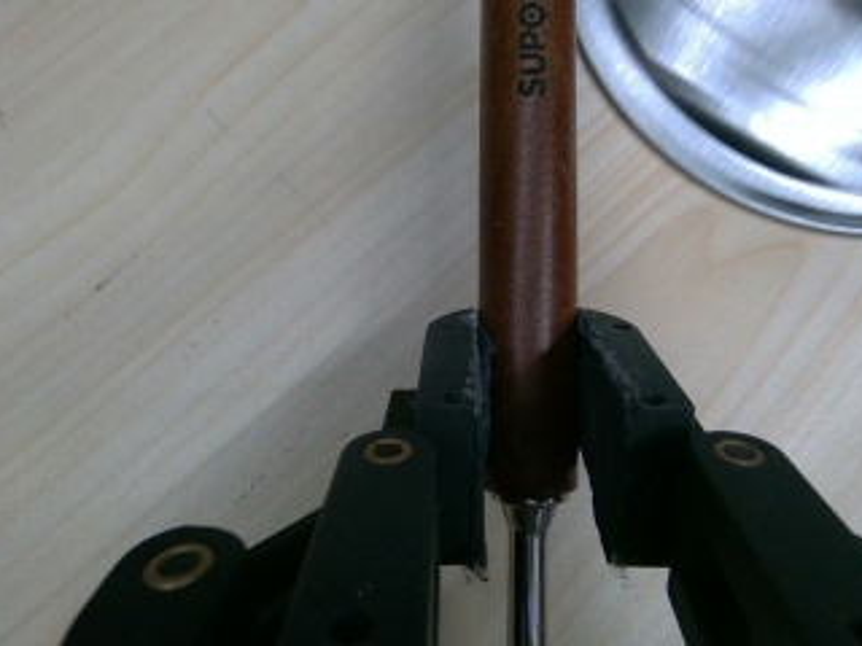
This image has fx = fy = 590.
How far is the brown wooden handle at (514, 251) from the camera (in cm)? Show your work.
True span ≈ 1.6 cm
Edges: (480, 251), (575, 251)
Span in pixels = 575 - 480 = 95 px
Distance = focal length × true span / span in pixels = 590 × 1.6 / 95 = 9.9 cm
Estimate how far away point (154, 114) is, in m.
0.144
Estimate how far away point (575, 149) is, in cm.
10.1
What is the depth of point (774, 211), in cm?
13.9
